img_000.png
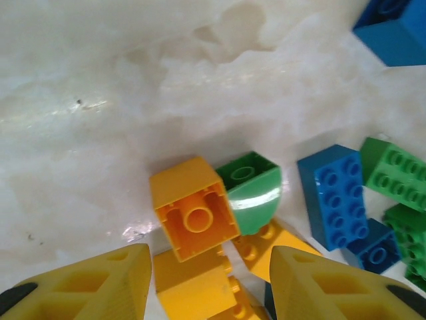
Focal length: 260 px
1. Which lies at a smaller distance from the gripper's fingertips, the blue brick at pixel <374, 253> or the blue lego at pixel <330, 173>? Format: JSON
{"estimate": "blue lego"}
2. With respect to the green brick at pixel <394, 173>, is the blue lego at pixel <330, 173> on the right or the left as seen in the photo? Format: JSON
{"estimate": "left"}
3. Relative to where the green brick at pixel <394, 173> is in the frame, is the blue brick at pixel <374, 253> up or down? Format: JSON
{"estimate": "down"}
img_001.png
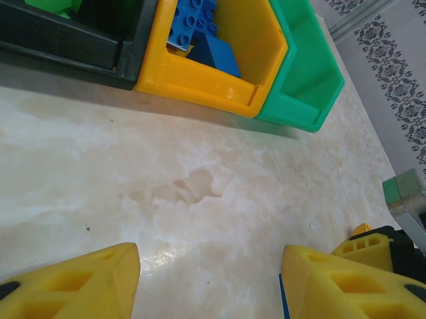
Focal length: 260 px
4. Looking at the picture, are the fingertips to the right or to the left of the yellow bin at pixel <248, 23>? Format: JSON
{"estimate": "left"}
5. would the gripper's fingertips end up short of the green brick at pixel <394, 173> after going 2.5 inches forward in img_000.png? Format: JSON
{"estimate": true}
